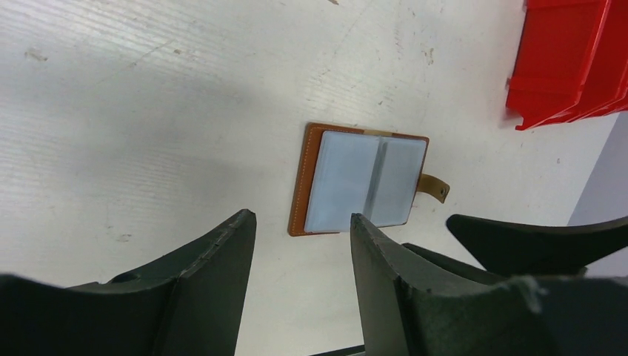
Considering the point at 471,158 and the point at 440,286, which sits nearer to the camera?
the point at 440,286

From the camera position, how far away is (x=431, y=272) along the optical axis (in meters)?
0.079

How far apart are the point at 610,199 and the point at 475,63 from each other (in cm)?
53.8

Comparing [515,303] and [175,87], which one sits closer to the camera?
[515,303]

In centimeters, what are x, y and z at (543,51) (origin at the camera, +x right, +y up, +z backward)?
(26.7, 15.1, -36.6)

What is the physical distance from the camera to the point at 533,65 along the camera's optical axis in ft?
1.240

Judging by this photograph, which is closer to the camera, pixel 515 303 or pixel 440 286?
pixel 515 303

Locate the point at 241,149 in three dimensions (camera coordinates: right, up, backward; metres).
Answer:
(-0.054, 0.025, -0.247)

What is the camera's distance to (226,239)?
0.343 feet

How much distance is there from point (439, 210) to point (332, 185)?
189 millimetres

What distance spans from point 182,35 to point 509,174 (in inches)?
18.76

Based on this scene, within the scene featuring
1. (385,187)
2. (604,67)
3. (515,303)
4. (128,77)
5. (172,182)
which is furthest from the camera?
(604,67)

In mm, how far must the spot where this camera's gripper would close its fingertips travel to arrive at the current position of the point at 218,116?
120

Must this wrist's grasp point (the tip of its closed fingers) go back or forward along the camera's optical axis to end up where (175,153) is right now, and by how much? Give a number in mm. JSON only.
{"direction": "forward", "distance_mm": 73}

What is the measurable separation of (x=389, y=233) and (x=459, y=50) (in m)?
0.213

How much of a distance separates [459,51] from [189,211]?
313 mm

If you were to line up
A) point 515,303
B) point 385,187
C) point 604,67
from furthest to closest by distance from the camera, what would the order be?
1. point 604,67
2. point 385,187
3. point 515,303

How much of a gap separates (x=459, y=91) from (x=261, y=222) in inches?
10.40

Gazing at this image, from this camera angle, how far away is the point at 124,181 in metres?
0.211

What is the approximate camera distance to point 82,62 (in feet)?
0.592

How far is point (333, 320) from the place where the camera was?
36.9 centimetres

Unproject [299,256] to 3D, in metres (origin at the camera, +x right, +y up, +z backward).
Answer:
(-0.012, -0.072, -0.311)

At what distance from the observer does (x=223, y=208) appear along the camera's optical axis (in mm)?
254

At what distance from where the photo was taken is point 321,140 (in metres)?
0.278

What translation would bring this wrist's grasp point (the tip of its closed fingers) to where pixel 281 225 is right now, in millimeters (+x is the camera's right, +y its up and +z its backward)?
(-23, -22, -139)

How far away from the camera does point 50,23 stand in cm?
16.9

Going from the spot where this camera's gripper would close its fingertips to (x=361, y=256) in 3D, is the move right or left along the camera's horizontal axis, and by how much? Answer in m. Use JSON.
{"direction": "right", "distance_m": 0.022}
